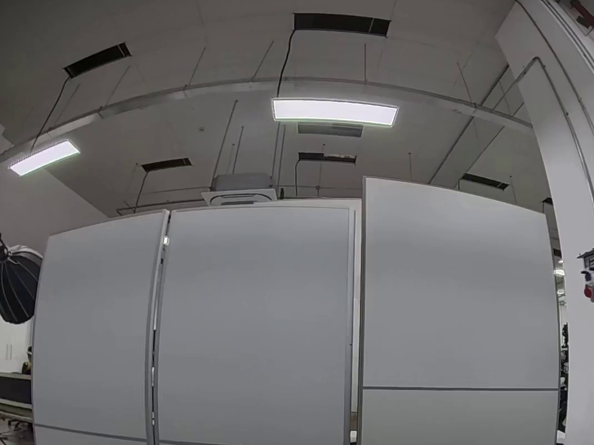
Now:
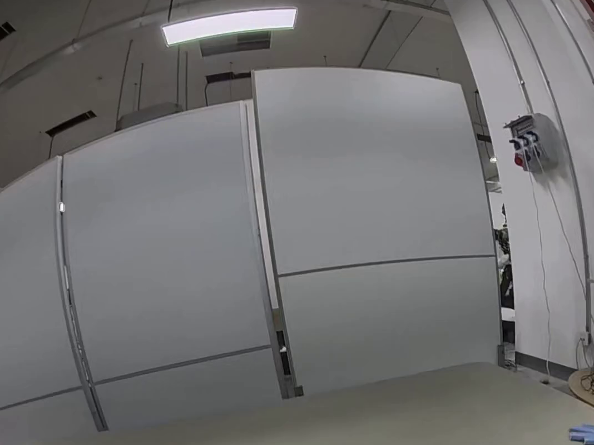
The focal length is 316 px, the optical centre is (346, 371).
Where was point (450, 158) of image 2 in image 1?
[530, 292]
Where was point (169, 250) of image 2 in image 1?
[263, 338]
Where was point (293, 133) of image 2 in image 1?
[395, 250]
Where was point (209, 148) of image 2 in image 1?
[316, 247]
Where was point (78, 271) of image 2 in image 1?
[167, 330]
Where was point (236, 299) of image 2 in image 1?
[318, 400]
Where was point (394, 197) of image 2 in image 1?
[477, 327]
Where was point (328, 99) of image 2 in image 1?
[430, 220]
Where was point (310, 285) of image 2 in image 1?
[391, 401]
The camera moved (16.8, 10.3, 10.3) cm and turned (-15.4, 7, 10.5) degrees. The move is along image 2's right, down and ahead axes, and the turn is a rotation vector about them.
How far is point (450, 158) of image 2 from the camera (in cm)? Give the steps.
Same point in image 1: (530, 292)
Lens distortion: too large to triangulate
Estimated depth ~ 137.3 cm
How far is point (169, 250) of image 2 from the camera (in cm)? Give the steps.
Same point in image 1: (263, 338)
Lens distortion: too large to triangulate
Estimated depth ~ 119.4 cm
